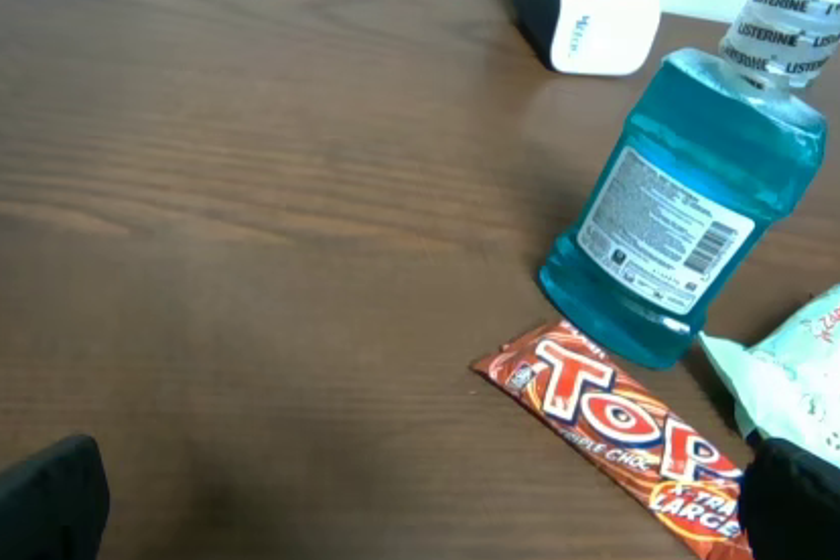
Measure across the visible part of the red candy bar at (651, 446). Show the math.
Physical span ≈ 3.6 cm
Opposite edges: (619, 485), (677, 418)
Span in pixels = √((677 - 619)² + (485 - 418)²) = 89 px
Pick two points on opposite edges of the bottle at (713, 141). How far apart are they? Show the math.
Physical span ≈ 6.6 cm
Opposite edges: (644, 98), (801, 196)
Span in pixels = √((801 - 644)² + (196 - 98)²) = 185 px
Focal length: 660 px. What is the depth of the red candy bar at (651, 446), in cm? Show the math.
Distance = focal length · physical span / span in pixels = 660 · 3.6 / 89 = 26.7 cm
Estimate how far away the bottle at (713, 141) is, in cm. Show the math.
Distance = focal length · physical span / span in pixels = 660 · 6.6 / 185 = 23.5 cm
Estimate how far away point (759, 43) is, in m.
0.217
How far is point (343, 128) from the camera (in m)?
0.390
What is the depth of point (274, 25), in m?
0.458
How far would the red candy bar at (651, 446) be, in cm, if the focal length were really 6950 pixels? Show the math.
Distance = focal length · physical span / span in pixels = 6950 · 3.6 / 89 = 281.1 cm
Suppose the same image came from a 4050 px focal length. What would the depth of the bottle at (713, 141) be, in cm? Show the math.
Distance = focal length · physical span / span in pixels = 4050 · 6.6 / 185 = 144.5 cm
